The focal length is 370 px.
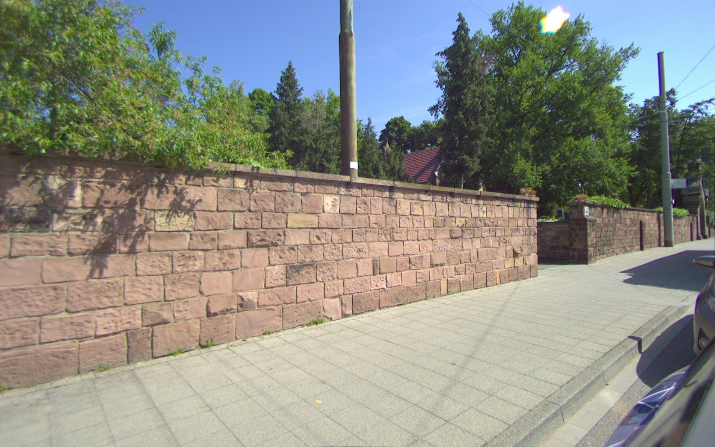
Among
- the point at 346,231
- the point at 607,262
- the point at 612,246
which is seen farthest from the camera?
the point at 612,246

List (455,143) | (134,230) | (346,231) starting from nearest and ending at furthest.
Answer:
(134,230)
(346,231)
(455,143)

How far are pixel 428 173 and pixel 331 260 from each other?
44577 millimetres

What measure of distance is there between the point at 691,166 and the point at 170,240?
3899cm

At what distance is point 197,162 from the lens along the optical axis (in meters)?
3.90

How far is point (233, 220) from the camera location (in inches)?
166

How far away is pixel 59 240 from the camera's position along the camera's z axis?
3.17m

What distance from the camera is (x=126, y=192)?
3506mm

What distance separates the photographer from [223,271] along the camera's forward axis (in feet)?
13.6

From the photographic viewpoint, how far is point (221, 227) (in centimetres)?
410

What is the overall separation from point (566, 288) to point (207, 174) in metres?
7.08

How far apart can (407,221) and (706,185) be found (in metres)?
38.3

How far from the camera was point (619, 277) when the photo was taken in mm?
9327

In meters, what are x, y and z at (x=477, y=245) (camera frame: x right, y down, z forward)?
(2.55, 0.52, 7.53)

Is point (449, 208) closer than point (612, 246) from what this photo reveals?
Yes

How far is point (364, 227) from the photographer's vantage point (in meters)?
5.53

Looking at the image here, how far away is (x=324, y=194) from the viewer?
5.04 meters

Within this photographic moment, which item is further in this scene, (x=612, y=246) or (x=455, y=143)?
(x=455, y=143)

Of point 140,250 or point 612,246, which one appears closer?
point 140,250

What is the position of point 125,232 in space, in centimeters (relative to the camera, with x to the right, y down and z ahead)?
(-215, 13, 351)

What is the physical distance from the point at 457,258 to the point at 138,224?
212 inches

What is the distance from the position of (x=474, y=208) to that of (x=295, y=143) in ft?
65.5

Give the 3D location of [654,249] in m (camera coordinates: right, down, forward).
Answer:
(14.17, 1.36, 17.33)
